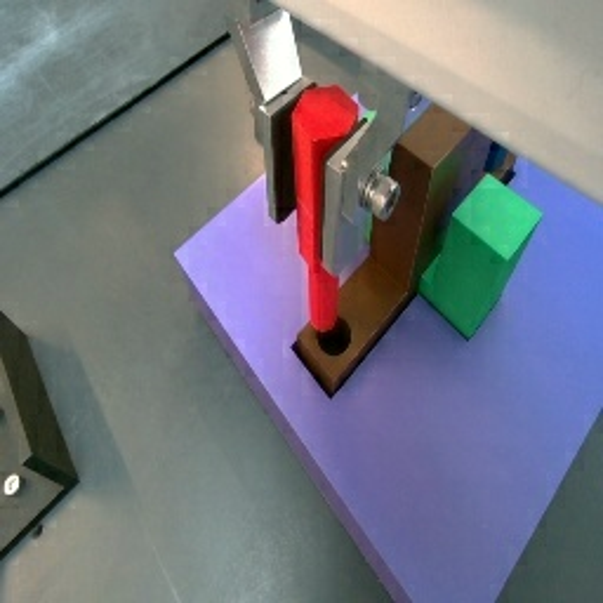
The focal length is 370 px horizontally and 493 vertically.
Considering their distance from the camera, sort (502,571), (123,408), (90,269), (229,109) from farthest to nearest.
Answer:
(229,109), (90,269), (123,408), (502,571)

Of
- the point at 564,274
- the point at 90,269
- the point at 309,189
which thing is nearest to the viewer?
the point at 309,189

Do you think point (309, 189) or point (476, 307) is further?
point (476, 307)

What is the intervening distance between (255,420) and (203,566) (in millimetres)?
74

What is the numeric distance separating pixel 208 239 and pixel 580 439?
0.232 meters

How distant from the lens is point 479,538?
0.549 feet

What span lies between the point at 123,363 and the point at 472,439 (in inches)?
9.64

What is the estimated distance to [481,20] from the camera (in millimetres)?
60

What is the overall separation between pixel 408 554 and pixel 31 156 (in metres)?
0.444

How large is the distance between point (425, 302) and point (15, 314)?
332 mm

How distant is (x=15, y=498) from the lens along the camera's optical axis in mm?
242

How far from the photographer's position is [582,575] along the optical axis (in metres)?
0.203

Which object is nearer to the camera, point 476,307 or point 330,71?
point 476,307

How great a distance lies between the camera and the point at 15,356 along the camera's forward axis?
0.261 meters

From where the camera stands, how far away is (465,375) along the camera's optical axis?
0.200 metres

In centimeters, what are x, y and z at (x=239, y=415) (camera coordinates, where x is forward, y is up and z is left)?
(26.0, -6.1, 3.9)

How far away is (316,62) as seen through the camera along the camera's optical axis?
16.75 inches

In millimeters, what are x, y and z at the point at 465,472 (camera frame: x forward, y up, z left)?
(180, -63, -84)

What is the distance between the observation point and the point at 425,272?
0.216 m

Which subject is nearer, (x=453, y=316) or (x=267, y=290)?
(x=453, y=316)

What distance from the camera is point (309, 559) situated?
21.9cm

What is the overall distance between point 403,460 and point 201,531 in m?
0.132

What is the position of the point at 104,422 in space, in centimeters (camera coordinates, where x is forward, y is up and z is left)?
(26.6, -6.6, 13.8)
